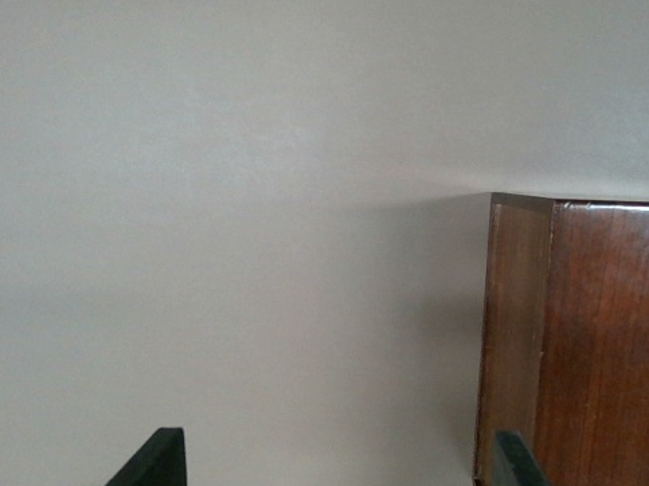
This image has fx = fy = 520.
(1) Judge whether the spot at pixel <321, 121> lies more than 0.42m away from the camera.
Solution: Yes
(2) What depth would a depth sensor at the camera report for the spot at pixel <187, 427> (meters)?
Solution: 0.636
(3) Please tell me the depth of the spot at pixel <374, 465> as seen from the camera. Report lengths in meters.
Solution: 0.617
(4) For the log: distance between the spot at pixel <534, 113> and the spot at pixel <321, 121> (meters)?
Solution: 0.232
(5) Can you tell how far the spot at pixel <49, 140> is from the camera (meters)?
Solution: 0.614
